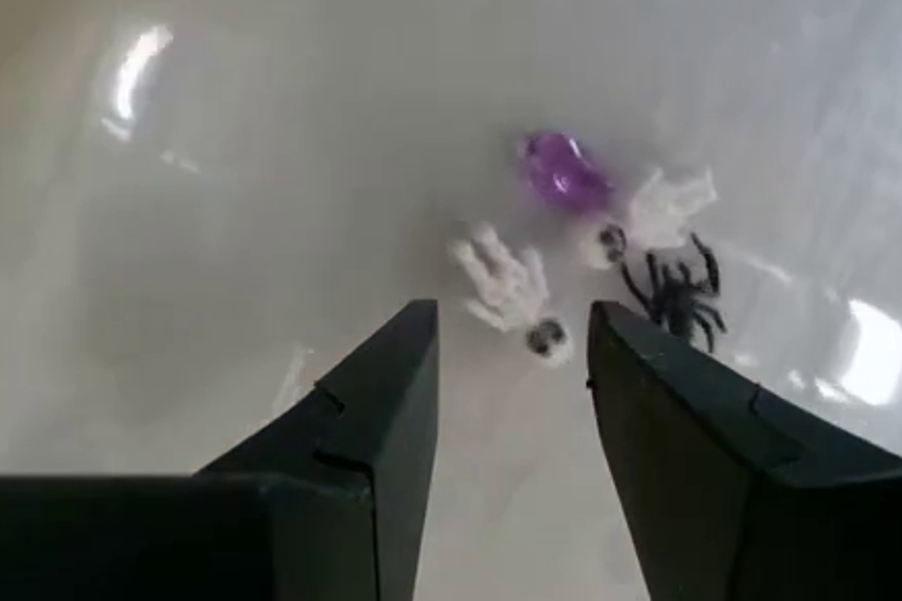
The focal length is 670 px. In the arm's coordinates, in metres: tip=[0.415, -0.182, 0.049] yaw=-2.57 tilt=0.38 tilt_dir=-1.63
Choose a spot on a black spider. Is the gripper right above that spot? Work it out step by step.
Black spider: pixel (678, 294)
Going straight down, the gripper lands at: (466, 297)
Error right in the picture ≈ 0.052 m
Error up in the picture ≈ -0.001 m
Picture right, in the arm's axes = (cos(yaw), sin(yaw)) = (cos(-2.57), sin(-2.57)) = (-0.841, -0.541)
Picture up, in the arm's axes = (-sin(yaw), cos(yaw)) = (0.541, -0.841)
Move = error right × picture right + error up × picture up = 0.052 × (-0.841, -0.541) + (-0.001) × (0.541, -0.841) = (-0.044, -0.027) m
Goal = tip + move = (0.415, -0.182) + (-0.044, -0.027) = (0.371, -0.209) m
Length of the move = √((-0.044)² + (-0.027)²) = 0.052 m
Lined up (within 0.02 m)? 0.052 ≥ 0.02, so no
